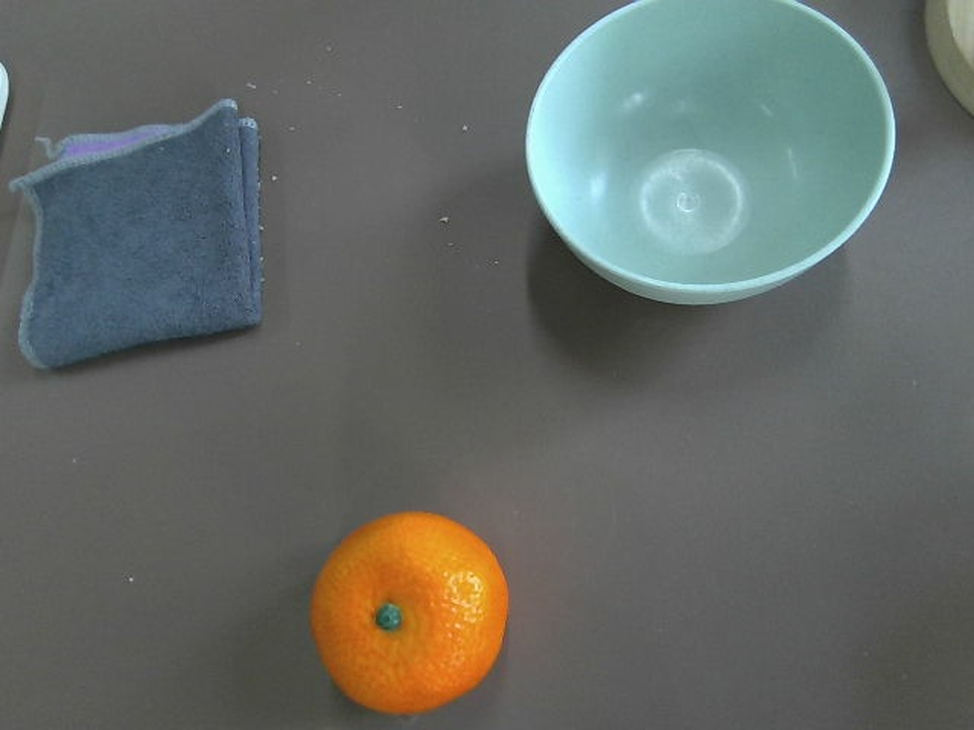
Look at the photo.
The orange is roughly 7.1 cm across.
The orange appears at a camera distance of 23.8 cm.
